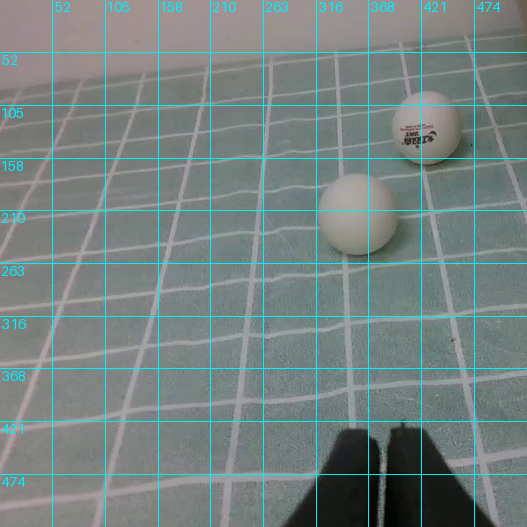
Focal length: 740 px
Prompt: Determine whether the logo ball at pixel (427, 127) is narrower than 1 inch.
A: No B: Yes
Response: A

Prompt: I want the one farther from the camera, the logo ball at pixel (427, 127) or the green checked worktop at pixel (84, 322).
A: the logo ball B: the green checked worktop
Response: A

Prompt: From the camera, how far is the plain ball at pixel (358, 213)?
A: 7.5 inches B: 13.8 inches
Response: B

